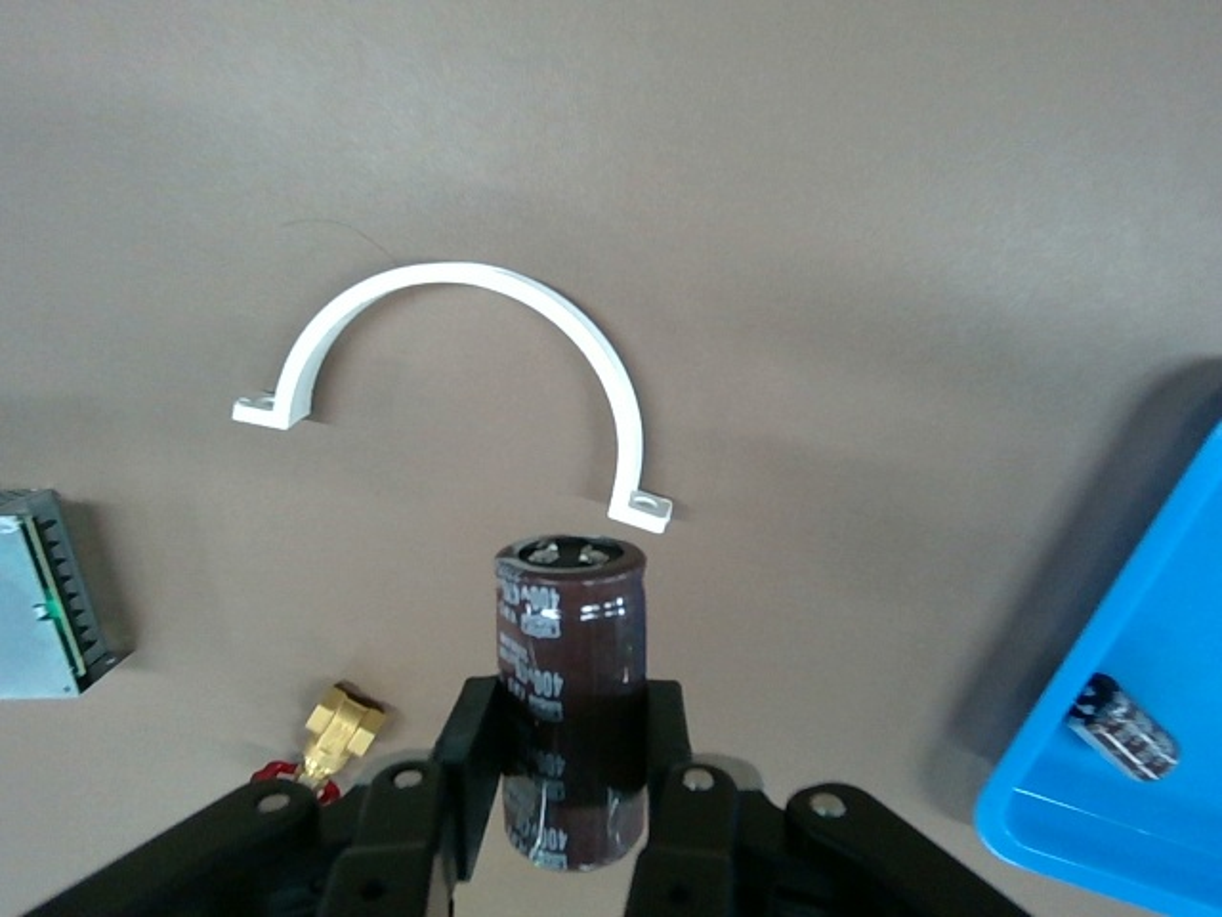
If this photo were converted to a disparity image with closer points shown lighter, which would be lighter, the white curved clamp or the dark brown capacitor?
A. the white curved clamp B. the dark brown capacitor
B

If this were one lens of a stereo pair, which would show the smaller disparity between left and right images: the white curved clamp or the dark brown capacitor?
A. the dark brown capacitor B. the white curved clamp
B

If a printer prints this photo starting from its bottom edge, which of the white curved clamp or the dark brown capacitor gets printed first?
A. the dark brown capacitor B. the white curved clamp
A

